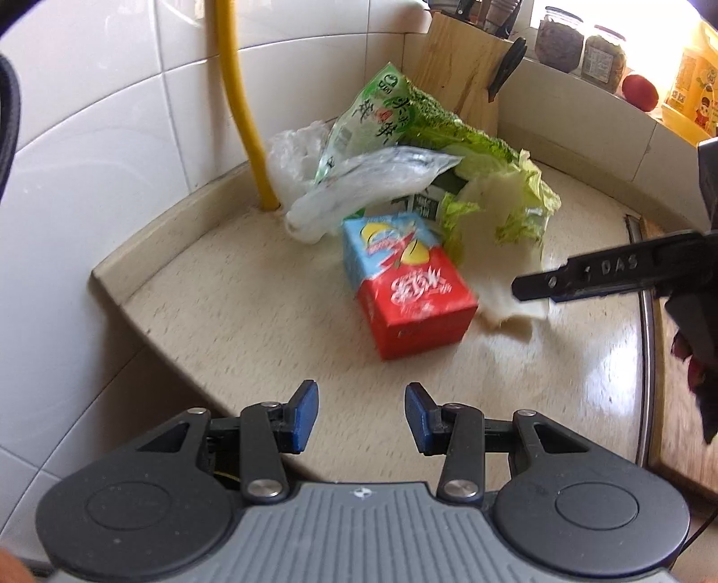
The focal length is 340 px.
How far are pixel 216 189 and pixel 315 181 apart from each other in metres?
0.110

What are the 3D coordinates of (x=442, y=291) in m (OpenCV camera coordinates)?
(0.050, -0.011, 0.207)

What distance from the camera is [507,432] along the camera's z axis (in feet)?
0.279

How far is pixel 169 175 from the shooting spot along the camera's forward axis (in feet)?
0.843

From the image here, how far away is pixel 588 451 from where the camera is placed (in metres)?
0.064

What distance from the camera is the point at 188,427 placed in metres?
0.079

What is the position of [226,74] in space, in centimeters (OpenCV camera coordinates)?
(-12.1, -20.8, 22.2)

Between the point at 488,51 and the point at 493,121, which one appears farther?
the point at 493,121

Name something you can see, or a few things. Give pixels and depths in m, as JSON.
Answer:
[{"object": "red drink carton", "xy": [411, 292], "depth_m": 0.205}]

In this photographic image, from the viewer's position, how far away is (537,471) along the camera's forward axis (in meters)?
0.060

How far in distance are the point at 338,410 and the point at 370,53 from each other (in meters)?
0.492

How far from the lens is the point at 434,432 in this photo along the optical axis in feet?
0.298

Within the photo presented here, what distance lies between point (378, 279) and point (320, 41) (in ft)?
1.093

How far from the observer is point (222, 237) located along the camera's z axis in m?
0.287

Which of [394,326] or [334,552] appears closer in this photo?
[334,552]

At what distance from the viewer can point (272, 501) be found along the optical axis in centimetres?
5.6

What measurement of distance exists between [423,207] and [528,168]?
10.0 centimetres
